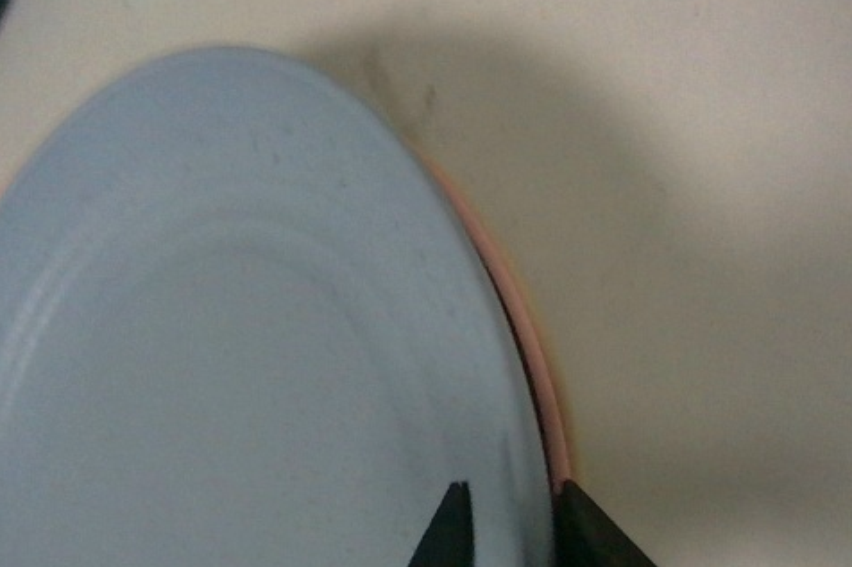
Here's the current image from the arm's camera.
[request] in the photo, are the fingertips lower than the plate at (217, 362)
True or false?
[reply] True.
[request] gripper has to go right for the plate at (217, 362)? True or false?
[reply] false
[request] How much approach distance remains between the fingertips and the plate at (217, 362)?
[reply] About 65 millimeters.
